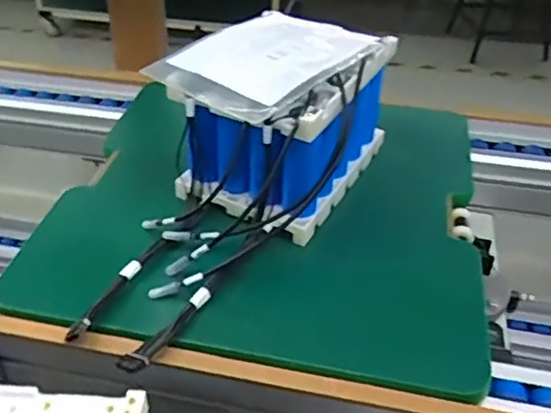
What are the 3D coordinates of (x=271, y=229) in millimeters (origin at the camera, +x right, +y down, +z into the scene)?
(-6, 25, 710)

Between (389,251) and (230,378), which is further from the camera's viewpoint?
(389,251)

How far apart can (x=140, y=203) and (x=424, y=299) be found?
14.92 inches

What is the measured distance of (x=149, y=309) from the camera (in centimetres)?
64.5

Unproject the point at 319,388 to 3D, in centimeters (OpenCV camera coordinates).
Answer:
(3.8, 16.2, 57.2)

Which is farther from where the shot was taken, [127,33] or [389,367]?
[127,33]

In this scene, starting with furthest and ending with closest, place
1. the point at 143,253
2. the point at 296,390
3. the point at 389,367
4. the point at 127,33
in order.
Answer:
1. the point at 127,33
2. the point at 389,367
3. the point at 143,253
4. the point at 296,390

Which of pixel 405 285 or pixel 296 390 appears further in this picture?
pixel 405 285

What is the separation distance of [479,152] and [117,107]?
0.561 metres

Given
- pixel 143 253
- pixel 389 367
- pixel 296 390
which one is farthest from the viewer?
pixel 389 367

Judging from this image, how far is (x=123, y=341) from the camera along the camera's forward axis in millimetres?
599

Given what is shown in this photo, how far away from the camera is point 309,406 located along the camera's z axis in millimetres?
580

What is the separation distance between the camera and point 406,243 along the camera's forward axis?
32.37 inches

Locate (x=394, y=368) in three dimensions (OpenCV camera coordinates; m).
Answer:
(0.142, 0.194, 0.777)

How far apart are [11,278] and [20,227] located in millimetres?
664

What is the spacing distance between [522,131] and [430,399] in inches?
21.41

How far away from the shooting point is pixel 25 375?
631 mm

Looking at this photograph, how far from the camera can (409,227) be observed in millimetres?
839

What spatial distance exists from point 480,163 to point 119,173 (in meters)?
0.513

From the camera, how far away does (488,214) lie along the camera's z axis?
98.1 cm

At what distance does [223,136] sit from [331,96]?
12.4cm

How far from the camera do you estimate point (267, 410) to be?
60.2cm

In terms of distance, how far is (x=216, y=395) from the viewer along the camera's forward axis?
600 millimetres
